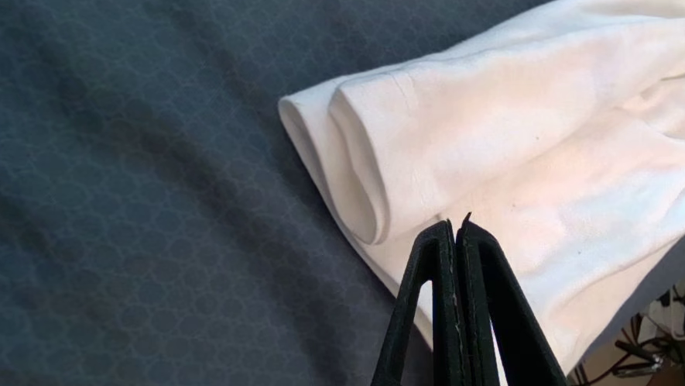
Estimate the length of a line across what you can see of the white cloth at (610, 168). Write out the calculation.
Physical size ≈ 16.0 cm
Edges: (552, 2), (647, 271)
Apparent size = sqrt((647 - 552)^2 + (271 - 2)^2) = 285 px
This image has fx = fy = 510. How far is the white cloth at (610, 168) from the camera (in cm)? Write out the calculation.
Depth = focal length * physical size / apparent size = 510 * 16.0 / 285 = 28.6 cm
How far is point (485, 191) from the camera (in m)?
0.214
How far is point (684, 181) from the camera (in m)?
0.305
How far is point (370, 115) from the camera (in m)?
0.164
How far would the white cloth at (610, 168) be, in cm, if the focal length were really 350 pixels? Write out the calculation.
Depth = focal length * physical size / apparent size = 350 * 16.0 / 285 = 19.6 cm
